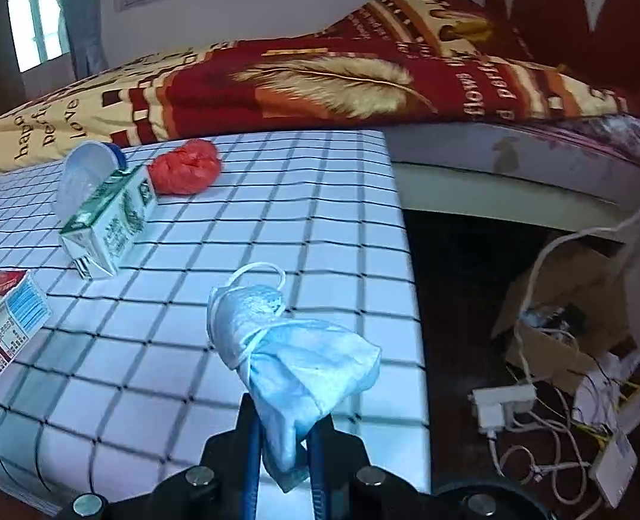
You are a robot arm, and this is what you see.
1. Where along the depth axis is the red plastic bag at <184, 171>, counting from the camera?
Its depth is about 368 millimeters.
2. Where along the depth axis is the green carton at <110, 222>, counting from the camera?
Its depth is about 277 millimeters.
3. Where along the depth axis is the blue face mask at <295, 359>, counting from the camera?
Its depth is about 105 millimeters.
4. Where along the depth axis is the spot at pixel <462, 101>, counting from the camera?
Its depth is about 557 millimeters.
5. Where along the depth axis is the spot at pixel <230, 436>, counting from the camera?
Its depth is about 87 millimeters.
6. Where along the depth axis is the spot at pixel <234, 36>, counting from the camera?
Its depth is about 1738 millimeters.
